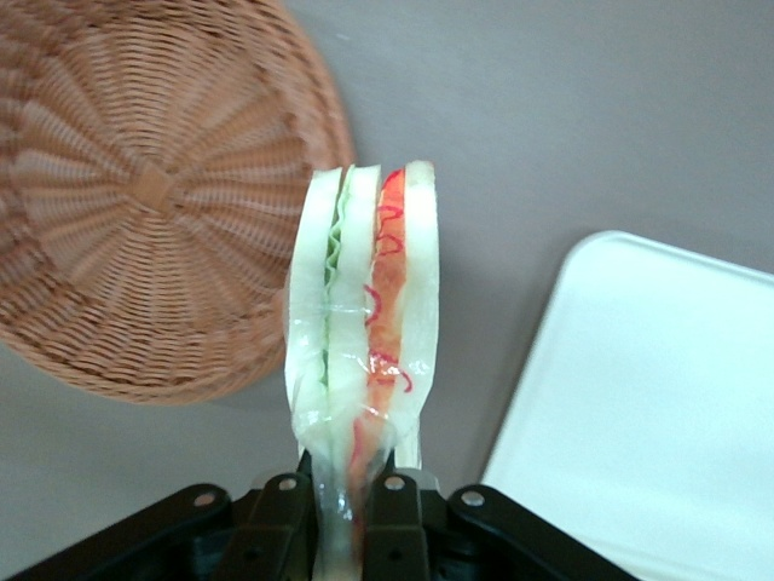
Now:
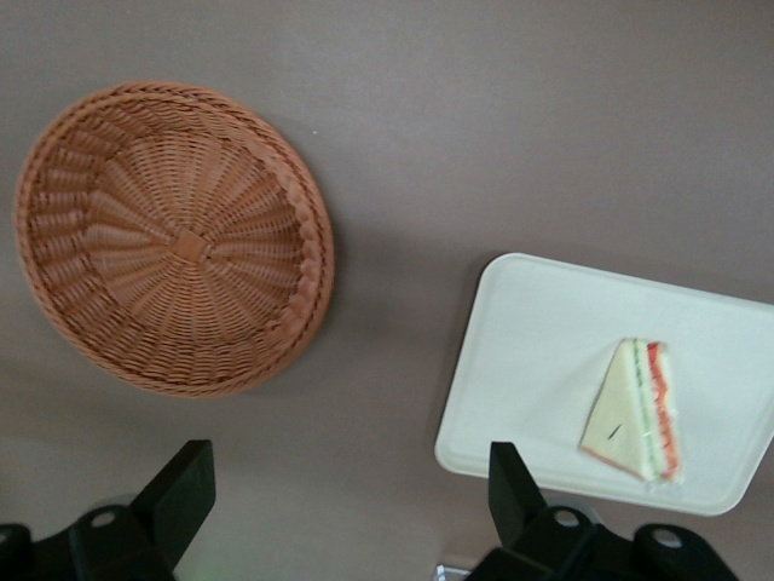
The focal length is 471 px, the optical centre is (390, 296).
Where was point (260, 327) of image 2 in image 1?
[245, 312]
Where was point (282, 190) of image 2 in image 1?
[289, 116]
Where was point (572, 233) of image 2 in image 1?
[704, 209]
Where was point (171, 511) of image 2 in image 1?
on the gripper
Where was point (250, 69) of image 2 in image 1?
out of view
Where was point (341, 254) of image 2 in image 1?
hidden
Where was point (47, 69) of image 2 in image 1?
out of view
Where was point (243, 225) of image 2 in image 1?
[230, 162]
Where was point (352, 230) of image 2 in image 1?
hidden
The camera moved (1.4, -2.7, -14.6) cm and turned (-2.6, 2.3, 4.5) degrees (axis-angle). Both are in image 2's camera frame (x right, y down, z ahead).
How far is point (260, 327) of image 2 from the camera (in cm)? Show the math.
Same point in image 1: (245, 312)
Lens distortion: small
Without the rotation = (245, 312) rotated by (2.6, -2.3, -4.5) degrees = (225, 303)
Shift in x = 225 − 260 = -35 px
Pixels from centre = 225 − 390 = -165 px
Depth = (focal length × move right − pixels from centre × move ahead) / shift = (471 × 1.4 − (-165) × (-14.6)) / (-35) = (659.4 − 2409) / (-35) = -1749.6 / (-35) = 50.0 cm
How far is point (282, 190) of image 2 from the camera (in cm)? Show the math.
Same point in image 1: (289, 116)
Lens distortion: small
Without the rotation = (289, 116) rotated by (2.6, -2.3, -4.5) degrees = (252, 99)
Shift in y = 99 − 190 = -91 px
Pixels from centre = 99 − 296 = -197 px
Depth = (focal length × move down − pixels from centre × move ahead) / shift = (471 × (-2.7) − (-197) × (-14.6)) / (-91) = (-1271.7 − 2876.2) / (-91) = -4147.9 / (-91) = 45.6 cm
